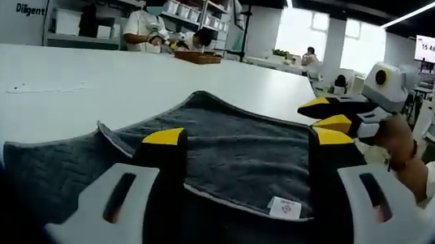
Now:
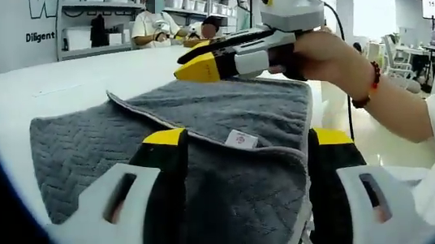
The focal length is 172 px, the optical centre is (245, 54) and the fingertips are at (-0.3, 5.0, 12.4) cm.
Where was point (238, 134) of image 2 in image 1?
[282, 202]
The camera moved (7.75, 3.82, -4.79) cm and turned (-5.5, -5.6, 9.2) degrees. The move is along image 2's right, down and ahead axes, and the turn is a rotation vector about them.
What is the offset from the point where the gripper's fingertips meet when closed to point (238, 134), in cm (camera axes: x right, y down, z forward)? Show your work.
In image 1: (282, 202)
Lens distortion: too large to triangulate
Estimated depth ≈ 17.4 cm
Right of the camera ≈ -0.8 cm
Down from the camera ≈ 8.8 cm
Offset = (right, down, depth) - fingertips = (-0.8, 8.8, 17.4) - (-0.3, 5.0, 12.4) = (-0.5, 3.8, 5.0) cm
Is that point where the fingertips would close? no
